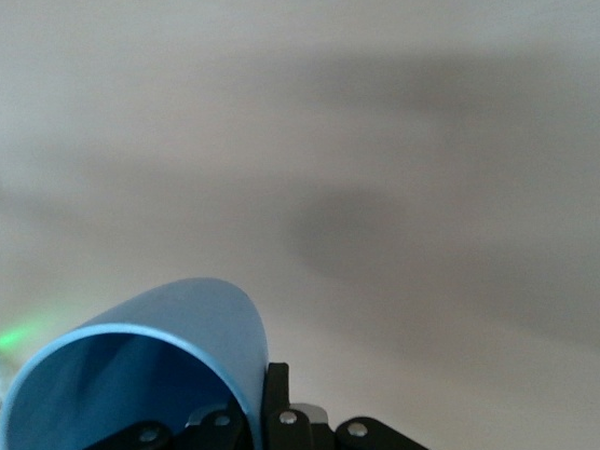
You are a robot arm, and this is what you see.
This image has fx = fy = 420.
Please estimate how far the cup at pixel (139, 372) lies from the spot at (30, 201). Measure in cm. Reply in plain English. Answer: The 3D distance between the cup at pixel (139, 372) and the spot at (30, 201) comes to 51 cm.
What's the as-the-crow-flies distance from the spot at (416, 239) to the spot at (187, 364)? Measure in cm. Reply in plain English. Answer: A string stretched from the spot at (416, 239) to the spot at (187, 364) would measure 19 cm.
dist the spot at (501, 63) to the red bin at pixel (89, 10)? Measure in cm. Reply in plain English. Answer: There isn't a red bin in this view.
